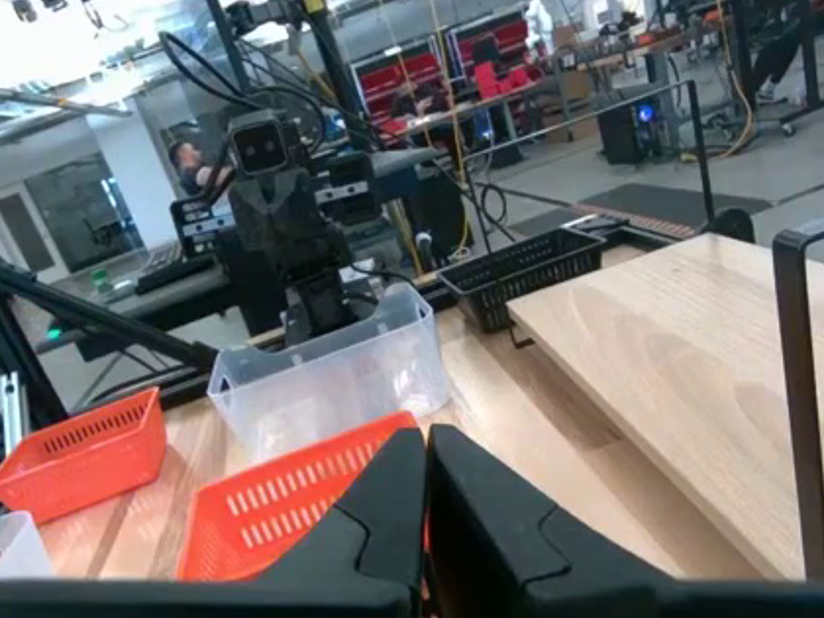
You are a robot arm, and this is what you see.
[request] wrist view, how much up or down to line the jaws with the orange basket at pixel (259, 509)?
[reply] 20.6 cm down.
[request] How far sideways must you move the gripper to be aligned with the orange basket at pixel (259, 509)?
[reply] 8.3 cm to the left.
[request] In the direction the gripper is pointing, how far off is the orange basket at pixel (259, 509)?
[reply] 27.6 cm.
